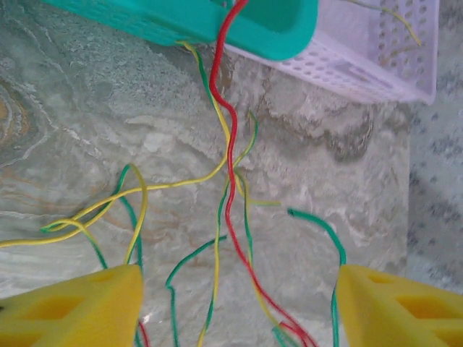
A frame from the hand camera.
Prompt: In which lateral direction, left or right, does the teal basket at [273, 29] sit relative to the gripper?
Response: Right.

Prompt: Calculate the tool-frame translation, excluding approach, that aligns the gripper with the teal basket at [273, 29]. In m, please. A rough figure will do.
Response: 0.02 meters to the right, 0.08 meters up.

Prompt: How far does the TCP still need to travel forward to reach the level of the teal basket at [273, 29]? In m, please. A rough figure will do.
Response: Roughly 0.10 meters.

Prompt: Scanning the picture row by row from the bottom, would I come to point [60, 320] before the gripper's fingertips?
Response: Yes.

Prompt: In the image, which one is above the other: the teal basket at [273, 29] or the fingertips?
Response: The teal basket at [273, 29].

